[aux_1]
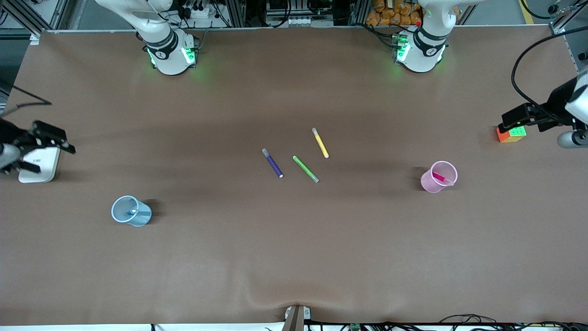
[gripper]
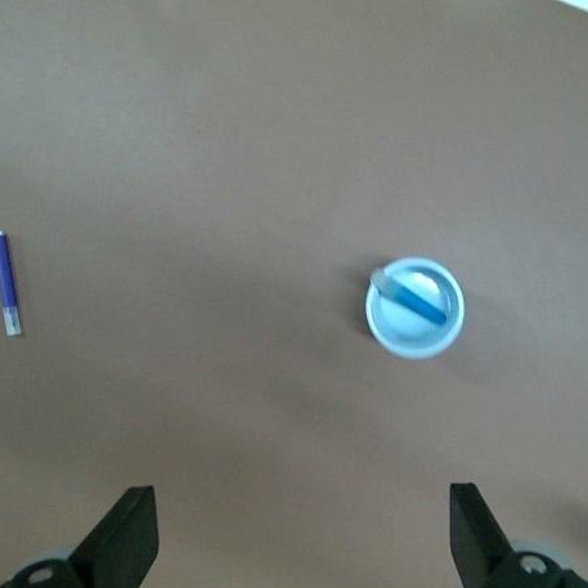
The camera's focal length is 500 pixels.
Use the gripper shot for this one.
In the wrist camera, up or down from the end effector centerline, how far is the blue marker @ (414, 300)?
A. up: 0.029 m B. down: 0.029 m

A

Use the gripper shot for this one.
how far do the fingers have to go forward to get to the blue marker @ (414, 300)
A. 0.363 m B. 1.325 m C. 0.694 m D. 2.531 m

A

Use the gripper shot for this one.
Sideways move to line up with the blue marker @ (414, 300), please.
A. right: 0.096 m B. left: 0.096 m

A

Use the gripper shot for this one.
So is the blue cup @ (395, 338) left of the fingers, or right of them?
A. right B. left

A

